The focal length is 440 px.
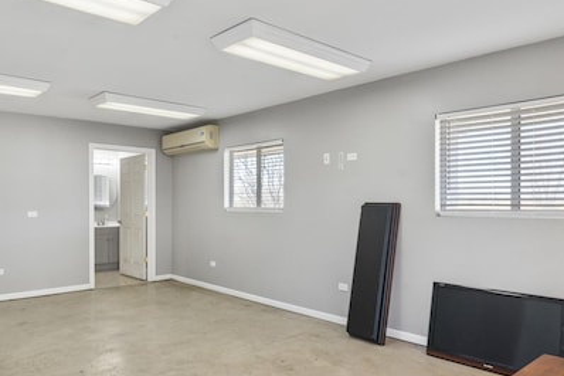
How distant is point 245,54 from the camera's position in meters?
3.47

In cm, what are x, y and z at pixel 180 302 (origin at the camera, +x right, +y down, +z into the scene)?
(-137, 155, 564)

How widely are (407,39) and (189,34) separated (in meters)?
1.63

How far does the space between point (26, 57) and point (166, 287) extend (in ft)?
13.3

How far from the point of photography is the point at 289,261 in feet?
17.7

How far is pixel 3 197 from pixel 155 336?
10.6 ft

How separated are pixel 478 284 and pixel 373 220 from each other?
111 cm

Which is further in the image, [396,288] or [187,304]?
[187,304]

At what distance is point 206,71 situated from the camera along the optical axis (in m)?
4.17

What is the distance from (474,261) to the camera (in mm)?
3857

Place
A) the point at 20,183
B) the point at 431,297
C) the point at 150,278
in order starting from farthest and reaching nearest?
the point at 150,278, the point at 20,183, the point at 431,297

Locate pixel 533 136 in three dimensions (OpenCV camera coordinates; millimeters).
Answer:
(1963, -384, 3637)

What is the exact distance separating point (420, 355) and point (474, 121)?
2.10 meters

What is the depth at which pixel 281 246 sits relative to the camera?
552 cm

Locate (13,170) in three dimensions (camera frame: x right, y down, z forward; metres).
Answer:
(-3.71, -0.23, 5.77)

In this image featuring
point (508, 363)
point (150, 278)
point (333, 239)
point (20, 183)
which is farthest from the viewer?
point (150, 278)

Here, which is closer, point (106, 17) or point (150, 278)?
point (106, 17)

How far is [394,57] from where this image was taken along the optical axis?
3.89 metres

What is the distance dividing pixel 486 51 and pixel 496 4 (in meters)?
0.94

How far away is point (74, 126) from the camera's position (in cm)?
639

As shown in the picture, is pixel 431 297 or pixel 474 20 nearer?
pixel 474 20

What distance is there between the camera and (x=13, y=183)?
576 centimetres

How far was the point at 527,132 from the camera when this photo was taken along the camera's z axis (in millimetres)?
3674
